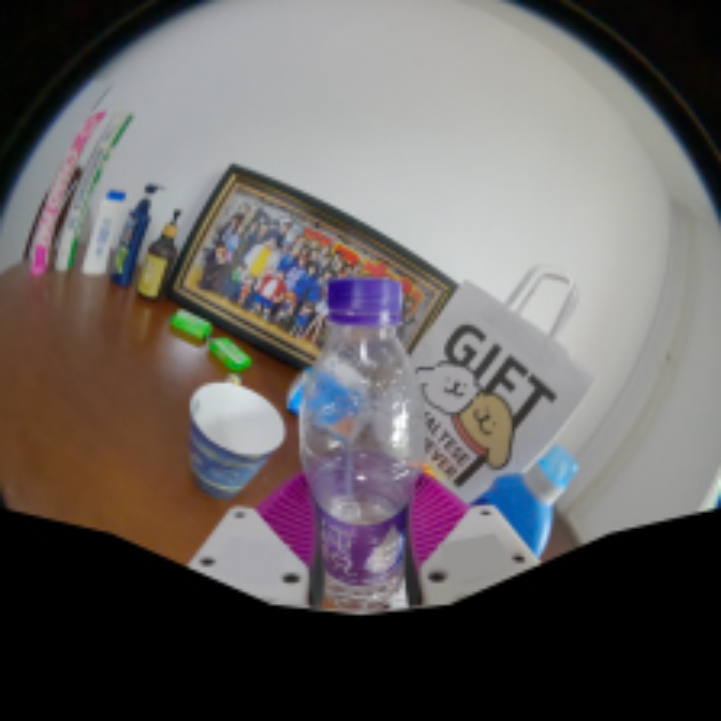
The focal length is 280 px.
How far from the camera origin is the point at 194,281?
0.535 metres

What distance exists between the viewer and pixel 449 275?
65.8 centimetres

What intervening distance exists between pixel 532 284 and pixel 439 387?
10.14 inches

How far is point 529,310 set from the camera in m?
0.716

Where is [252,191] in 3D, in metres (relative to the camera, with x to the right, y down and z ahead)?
(-0.244, -0.373, 0.510)

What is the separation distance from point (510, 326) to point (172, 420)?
522 millimetres

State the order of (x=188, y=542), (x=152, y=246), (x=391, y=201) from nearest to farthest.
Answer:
(x=188, y=542) → (x=152, y=246) → (x=391, y=201)

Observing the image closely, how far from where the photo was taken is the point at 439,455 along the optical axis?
17.74 inches

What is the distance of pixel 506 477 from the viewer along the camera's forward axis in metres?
0.303

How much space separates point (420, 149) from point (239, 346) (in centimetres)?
62.8

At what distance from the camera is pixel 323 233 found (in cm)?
55.8

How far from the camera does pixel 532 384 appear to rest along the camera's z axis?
1.212 feet

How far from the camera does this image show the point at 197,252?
20.54 inches

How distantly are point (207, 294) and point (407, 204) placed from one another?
0.502 meters

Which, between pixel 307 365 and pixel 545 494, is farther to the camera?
pixel 307 365

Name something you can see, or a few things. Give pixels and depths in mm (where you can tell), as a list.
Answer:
- white gift bag [490, 394]: 415 mm
- wooden bench [91, 387]
- white bowl [233, 429]: 284 mm
- clear water bottle [355, 452]

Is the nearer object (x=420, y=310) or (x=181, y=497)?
(x=181, y=497)

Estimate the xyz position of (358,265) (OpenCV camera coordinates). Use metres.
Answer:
(-0.007, -0.202, 0.585)
